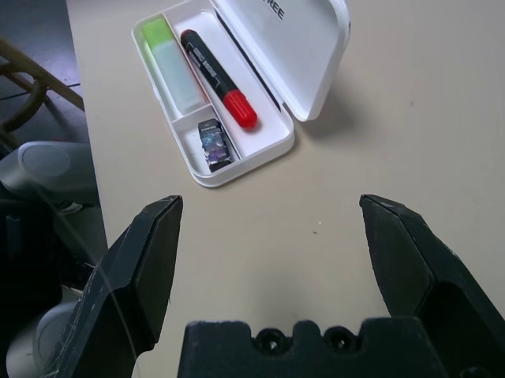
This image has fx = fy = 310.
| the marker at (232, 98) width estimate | 0.6 in |
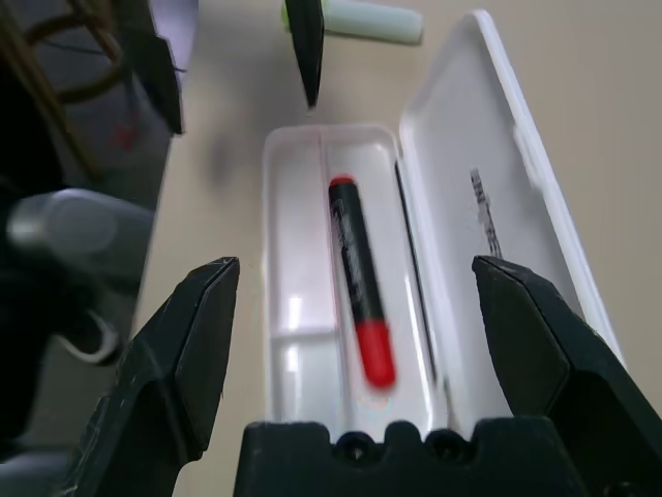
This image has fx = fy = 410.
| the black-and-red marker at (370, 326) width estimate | 0.6 in |
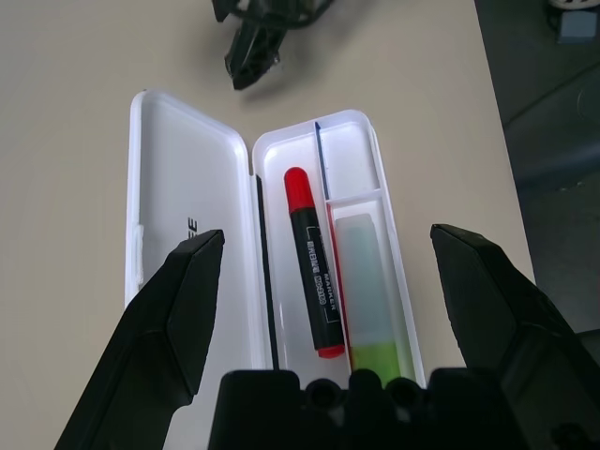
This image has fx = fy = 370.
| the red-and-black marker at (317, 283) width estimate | 0.6 in |
